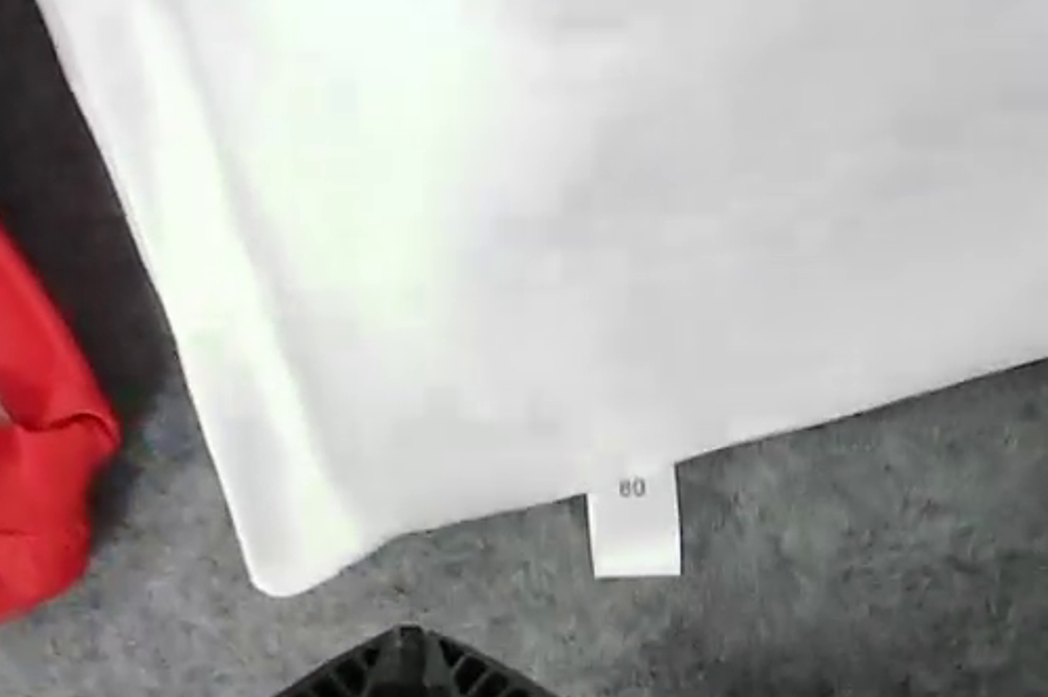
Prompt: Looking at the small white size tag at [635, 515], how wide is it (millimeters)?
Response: 16 millimetres

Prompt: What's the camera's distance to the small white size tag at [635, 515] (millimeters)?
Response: 176 millimetres

